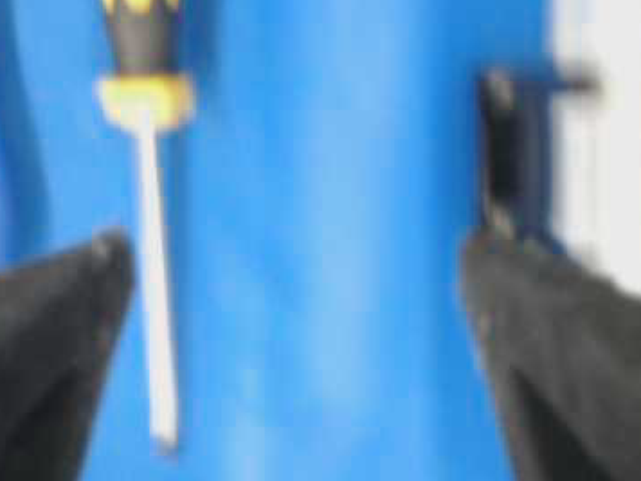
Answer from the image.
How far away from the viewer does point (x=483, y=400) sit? 32.4 cm
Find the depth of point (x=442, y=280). 31.7 cm
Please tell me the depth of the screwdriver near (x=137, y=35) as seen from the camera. 28.1 cm
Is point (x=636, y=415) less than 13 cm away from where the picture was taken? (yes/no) yes
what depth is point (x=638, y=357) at 10.3 cm
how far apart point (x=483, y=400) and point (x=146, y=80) 12.7 cm
